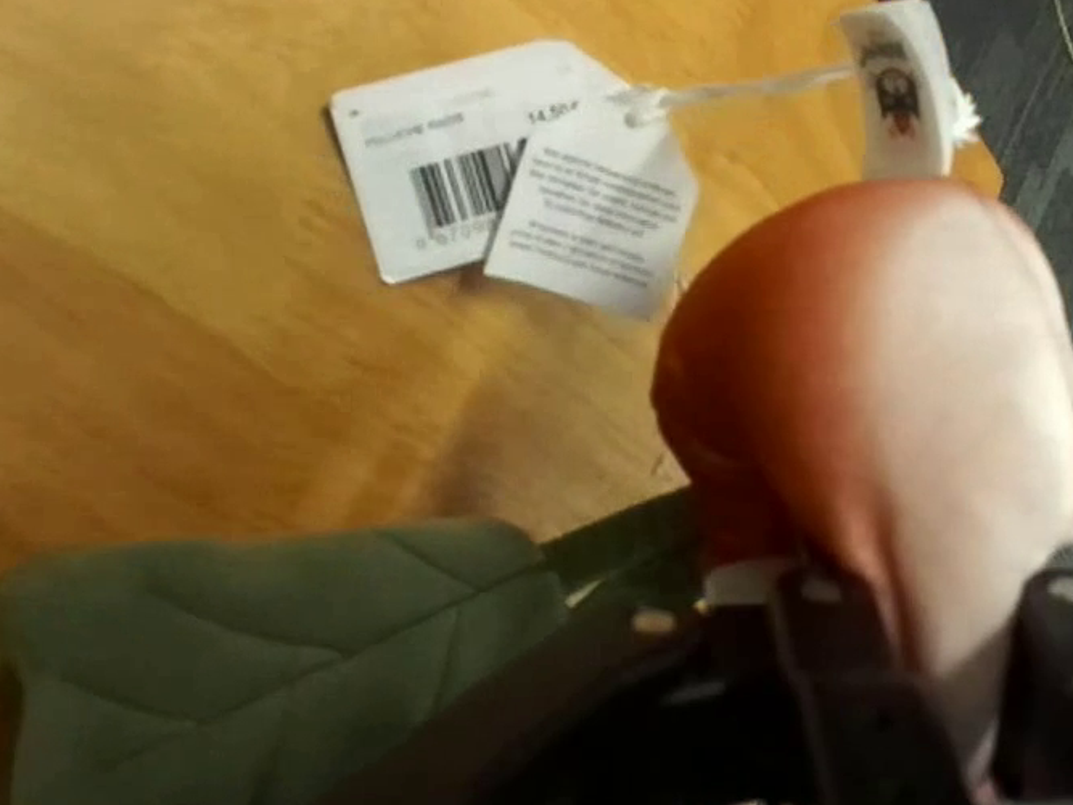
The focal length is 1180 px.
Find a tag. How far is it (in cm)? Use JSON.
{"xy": [599, 210], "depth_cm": 22.3}
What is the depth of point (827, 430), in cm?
13.4
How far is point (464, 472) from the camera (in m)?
0.21
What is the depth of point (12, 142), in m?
0.16
